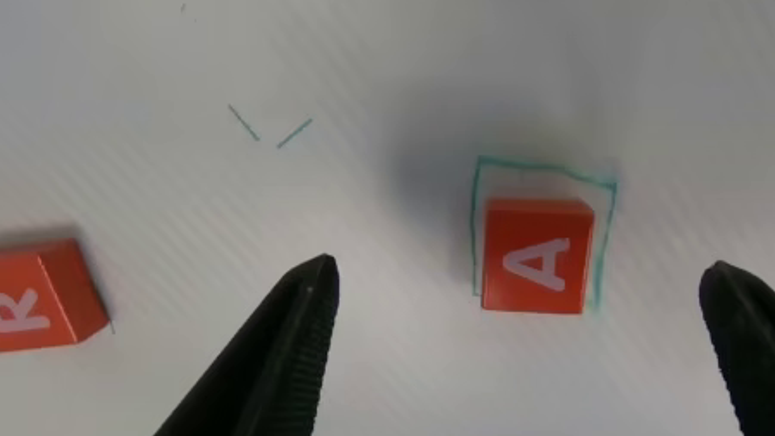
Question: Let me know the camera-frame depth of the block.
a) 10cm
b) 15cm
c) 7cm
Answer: b) 15cm

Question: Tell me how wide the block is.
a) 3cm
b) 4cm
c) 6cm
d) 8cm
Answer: a) 3cm

